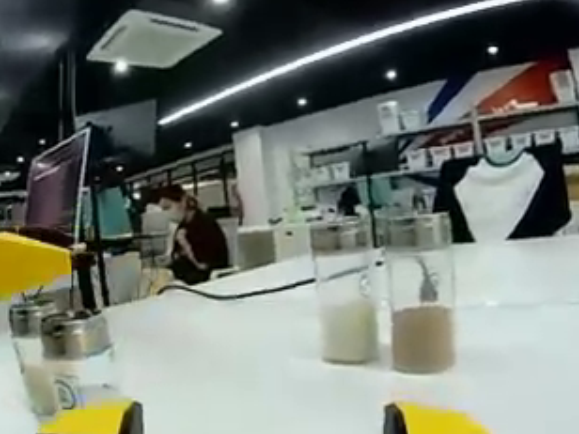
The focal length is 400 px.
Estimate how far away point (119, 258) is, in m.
2.035
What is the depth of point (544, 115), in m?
3.778
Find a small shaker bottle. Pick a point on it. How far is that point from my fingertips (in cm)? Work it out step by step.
Where the fingertips would meet: at (295, 390), depth ≈ 12.8 cm
Small shaker bottle: at (344, 256), depth ≈ 32.1 cm
Forward = object depth − fingertip depth = 32.1 − 12.8 = 19.3 cm
Right of the fingertips ≈ 5.7 cm
Down from the fingertips ≈ -3.3 cm
Straight-line distance = √(forward² + right² + down²) = √(19.3² + 5.7² + (-3.3)²) = 20.4 cm
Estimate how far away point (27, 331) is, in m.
0.259
